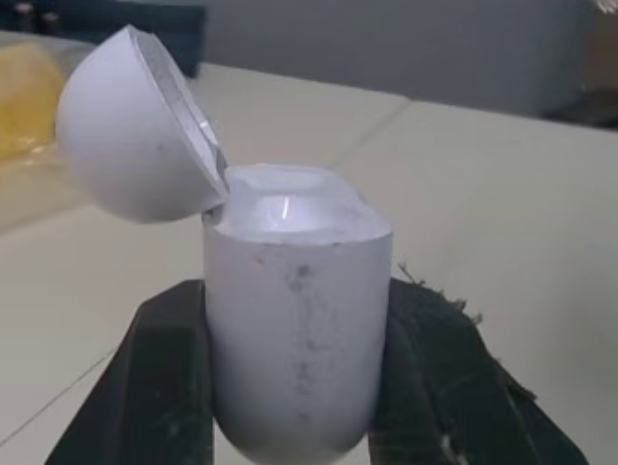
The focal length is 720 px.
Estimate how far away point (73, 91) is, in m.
0.075
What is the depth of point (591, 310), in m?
0.334
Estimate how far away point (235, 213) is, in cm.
7.5
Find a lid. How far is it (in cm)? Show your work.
Position in the image: (137, 141)
Edge pixels: (88, 55), (180, 218)
Size in the image = sqrt((180 - 88)^2 + (218 - 55)^2) = 187 px
Actual size ≈ 2.0 cm
Distance = focal length * actual size / size in the image = 720 * 2.0 / 187 = 7.7 cm
